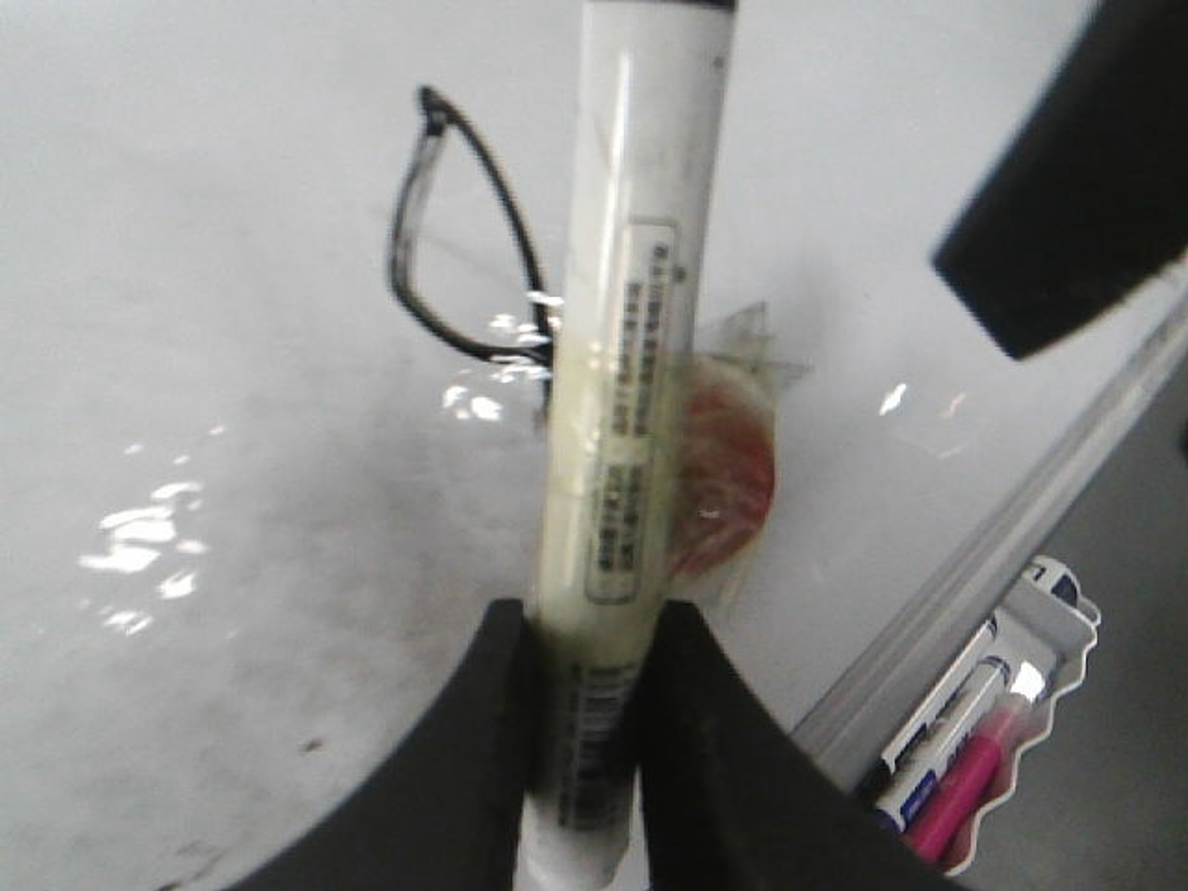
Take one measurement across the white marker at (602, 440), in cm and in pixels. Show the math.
Real size ≈ 1.3 cm
Endpoints: (551, 436), (675, 447)
Size in the image = √((675 − 551)² + (447 − 436)²) = 124 px
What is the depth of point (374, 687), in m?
0.152
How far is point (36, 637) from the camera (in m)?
0.122
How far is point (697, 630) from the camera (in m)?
0.104
